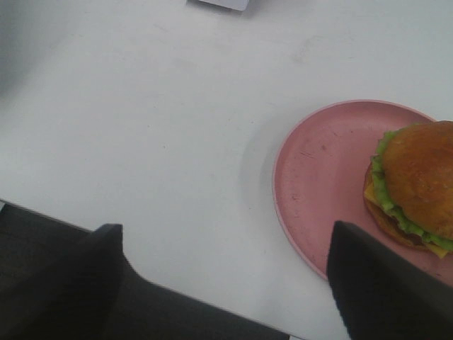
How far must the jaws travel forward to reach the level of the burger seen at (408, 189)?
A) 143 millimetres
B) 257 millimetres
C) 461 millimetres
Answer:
A
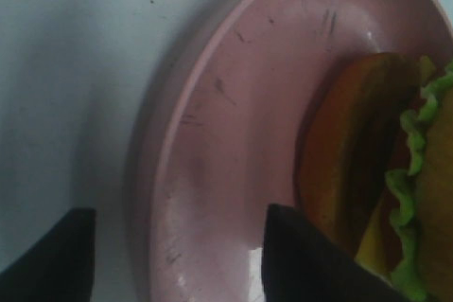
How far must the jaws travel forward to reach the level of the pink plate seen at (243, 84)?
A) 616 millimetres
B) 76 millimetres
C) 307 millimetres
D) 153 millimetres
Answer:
B
